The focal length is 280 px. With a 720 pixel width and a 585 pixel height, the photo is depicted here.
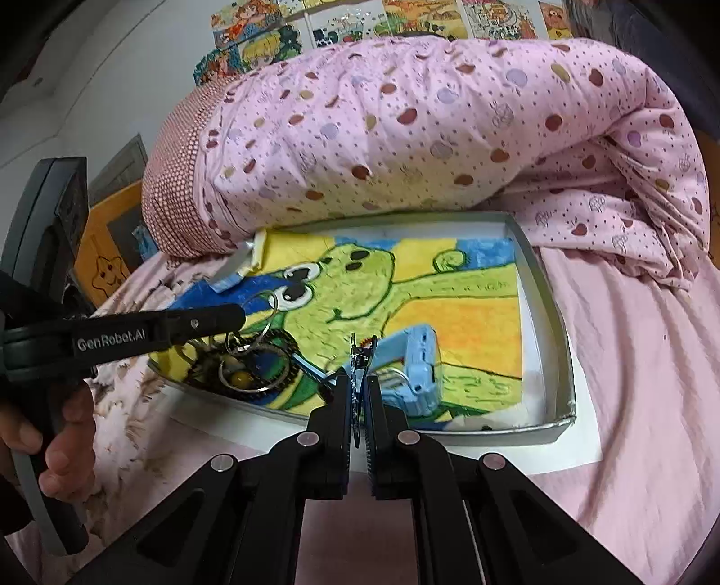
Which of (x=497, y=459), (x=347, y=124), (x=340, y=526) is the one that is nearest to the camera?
(x=497, y=459)

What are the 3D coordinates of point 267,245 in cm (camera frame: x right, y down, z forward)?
(-12.1, -9.4, 36.1)

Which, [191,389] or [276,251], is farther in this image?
[276,251]

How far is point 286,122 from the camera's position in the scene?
253 mm

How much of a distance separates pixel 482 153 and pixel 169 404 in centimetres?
37.3

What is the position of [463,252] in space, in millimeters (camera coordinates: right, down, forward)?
(115, -65, 274)

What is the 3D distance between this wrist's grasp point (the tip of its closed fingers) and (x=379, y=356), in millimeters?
53

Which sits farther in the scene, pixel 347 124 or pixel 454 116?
pixel 347 124

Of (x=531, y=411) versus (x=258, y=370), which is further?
(x=258, y=370)

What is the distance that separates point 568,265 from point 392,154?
21.0 centimetres

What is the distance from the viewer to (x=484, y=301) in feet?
0.725

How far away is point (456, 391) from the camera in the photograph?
0.544 ft

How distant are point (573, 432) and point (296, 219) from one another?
0.358 meters

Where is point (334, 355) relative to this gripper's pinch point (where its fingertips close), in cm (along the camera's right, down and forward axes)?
(-1.7, -0.3, 8.9)

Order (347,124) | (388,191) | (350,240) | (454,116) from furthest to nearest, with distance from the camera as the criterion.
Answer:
(350,240) → (388,191) → (347,124) → (454,116)

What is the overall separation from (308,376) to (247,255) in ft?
0.765

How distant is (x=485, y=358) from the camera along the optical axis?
18.0cm

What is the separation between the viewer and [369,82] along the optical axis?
0.215m

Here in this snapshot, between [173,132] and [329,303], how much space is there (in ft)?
1.540

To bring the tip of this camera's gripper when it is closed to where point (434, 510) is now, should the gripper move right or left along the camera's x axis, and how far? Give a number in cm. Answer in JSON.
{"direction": "right", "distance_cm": 1.7}

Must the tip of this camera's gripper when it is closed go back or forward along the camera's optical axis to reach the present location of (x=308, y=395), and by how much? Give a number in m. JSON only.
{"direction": "forward", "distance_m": 0.064}

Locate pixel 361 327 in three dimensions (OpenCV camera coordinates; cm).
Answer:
(0.5, 1.2, 23.5)

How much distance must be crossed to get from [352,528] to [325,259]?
0.939 ft

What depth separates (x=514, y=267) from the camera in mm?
241

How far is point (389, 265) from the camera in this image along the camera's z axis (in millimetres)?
291

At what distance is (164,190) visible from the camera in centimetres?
34.7

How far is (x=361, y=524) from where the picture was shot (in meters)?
0.117
